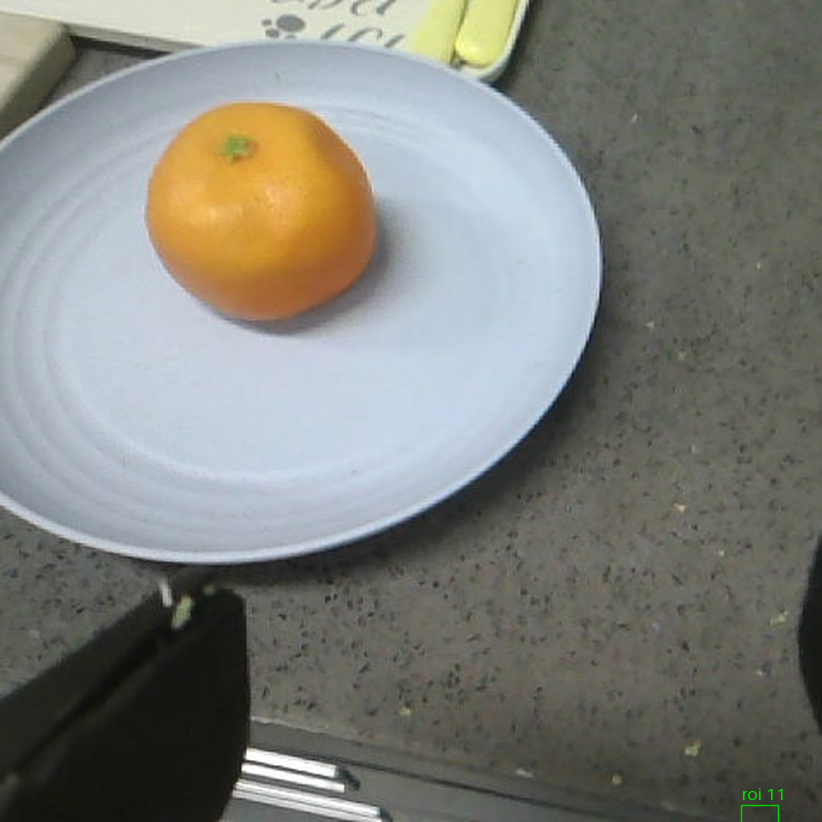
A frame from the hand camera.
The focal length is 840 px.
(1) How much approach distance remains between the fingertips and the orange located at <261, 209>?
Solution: 16.3 cm
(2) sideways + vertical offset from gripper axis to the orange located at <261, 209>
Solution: 7.8 cm left / 3.2 cm up
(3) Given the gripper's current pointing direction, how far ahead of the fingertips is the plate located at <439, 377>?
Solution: 17.5 cm
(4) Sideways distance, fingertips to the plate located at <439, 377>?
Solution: 2.6 cm left
